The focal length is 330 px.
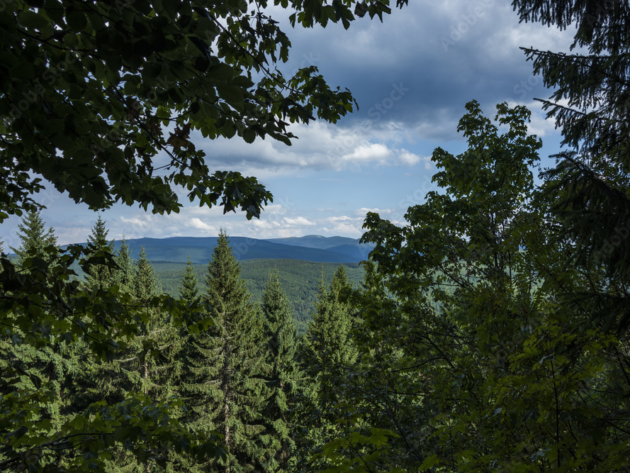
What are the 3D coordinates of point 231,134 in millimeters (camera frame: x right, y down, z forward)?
(-365, -447, 1449)

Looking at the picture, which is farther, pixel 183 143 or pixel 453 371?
pixel 453 371

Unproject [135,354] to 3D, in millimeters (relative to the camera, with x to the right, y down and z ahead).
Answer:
(-9678, 6358, 17930)

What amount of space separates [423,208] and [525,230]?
3.19m

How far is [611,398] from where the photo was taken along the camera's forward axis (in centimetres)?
326

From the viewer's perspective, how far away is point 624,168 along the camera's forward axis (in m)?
3.97

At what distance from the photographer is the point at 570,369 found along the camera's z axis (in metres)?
2.36

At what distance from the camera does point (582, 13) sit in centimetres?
449

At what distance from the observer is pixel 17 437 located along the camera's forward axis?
1950 millimetres

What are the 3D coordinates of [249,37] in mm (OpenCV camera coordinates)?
(-466, -1429, 2372)

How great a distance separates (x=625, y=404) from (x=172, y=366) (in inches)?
798

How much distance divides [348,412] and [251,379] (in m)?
16.4

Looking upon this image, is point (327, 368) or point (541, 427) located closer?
point (541, 427)

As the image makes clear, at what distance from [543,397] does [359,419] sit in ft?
10.5

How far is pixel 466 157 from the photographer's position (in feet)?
22.7

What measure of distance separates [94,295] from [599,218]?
158 inches

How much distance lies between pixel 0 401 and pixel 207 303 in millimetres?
2770

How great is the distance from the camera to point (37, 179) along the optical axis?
3.38m

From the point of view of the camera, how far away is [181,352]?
66.2 feet

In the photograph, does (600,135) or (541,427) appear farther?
(600,135)

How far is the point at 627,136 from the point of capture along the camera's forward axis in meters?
3.88

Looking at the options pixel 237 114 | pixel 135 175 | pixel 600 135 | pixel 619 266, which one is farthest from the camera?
pixel 600 135

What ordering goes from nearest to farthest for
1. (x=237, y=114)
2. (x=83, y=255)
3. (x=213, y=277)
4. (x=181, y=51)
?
(x=181, y=51)
(x=237, y=114)
(x=83, y=255)
(x=213, y=277)
